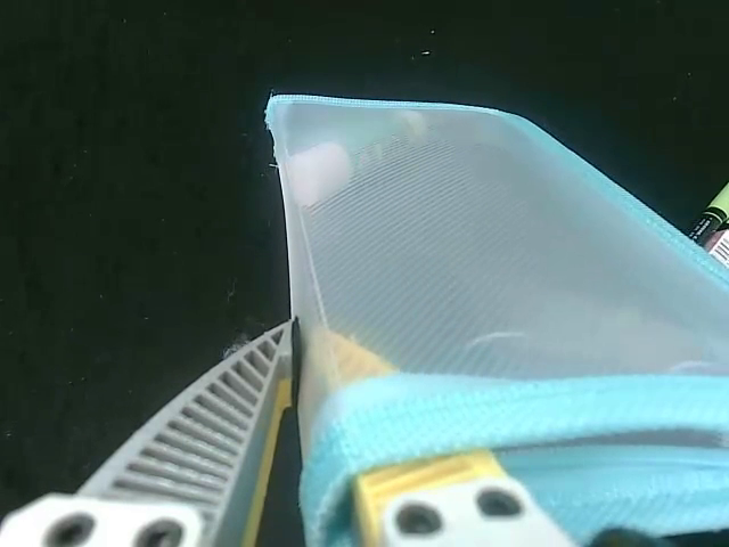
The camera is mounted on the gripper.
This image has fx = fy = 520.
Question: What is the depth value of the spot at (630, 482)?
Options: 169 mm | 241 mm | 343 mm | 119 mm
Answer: 119 mm

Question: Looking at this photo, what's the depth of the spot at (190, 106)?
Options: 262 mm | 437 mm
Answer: 262 mm

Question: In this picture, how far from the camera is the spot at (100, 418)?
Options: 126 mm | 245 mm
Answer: 245 mm

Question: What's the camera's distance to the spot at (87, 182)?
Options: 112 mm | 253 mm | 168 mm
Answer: 253 mm

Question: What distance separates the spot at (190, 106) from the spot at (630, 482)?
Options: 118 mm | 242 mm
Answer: 242 mm

